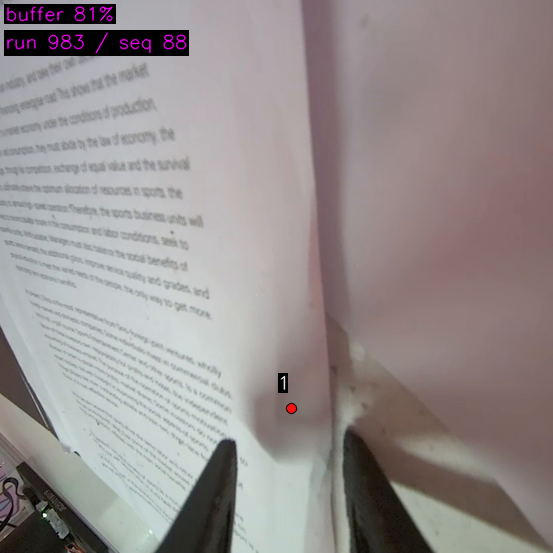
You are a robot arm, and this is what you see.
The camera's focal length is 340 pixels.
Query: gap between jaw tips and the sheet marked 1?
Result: 0.013m
